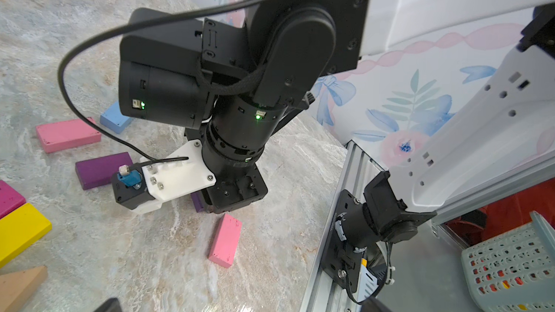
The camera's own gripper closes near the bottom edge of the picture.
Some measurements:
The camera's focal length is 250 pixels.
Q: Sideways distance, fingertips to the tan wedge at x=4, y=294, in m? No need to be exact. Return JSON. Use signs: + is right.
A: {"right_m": -0.18}
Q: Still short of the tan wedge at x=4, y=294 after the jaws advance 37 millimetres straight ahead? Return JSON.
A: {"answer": true}
